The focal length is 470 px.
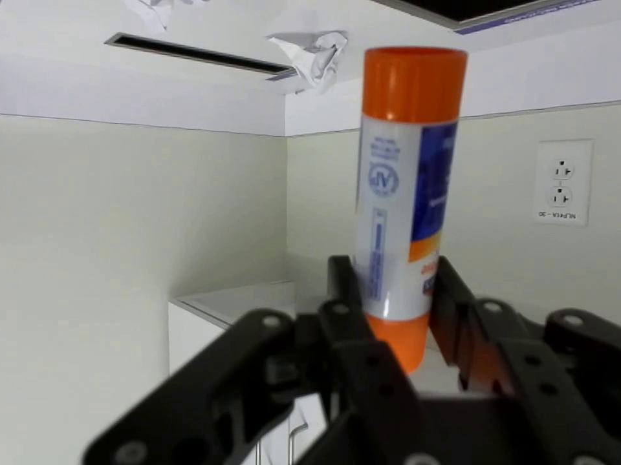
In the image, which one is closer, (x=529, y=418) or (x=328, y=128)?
(x=529, y=418)

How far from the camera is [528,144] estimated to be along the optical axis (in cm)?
71.8

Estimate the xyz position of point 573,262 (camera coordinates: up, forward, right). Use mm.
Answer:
(-43, 686, 375)

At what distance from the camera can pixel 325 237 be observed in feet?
3.50

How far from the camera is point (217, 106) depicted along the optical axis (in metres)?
1.00

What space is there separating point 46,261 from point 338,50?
0.61 meters

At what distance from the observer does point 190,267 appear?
3.327ft

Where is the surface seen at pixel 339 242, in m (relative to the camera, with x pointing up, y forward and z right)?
(-0.022, 1.037, 0.064)

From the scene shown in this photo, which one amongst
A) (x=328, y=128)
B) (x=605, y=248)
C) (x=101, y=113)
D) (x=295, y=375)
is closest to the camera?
(x=295, y=375)

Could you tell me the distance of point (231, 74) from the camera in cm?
90.2

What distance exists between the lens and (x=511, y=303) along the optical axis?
761 mm

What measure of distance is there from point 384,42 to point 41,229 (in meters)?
0.65

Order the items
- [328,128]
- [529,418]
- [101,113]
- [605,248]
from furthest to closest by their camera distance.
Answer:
[328,128] → [101,113] → [605,248] → [529,418]

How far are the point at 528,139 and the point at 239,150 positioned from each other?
591mm

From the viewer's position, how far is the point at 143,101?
895 millimetres

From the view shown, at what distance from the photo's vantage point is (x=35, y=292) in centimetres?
82.2

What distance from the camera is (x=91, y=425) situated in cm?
91.8

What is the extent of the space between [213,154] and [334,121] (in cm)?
26.8

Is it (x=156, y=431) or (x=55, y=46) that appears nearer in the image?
(x=156, y=431)

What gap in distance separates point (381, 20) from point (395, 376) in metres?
0.59

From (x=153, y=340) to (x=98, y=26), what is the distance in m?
0.61

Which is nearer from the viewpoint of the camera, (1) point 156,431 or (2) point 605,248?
(1) point 156,431

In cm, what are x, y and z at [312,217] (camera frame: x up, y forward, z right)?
(3.4, 109.4, 0.3)
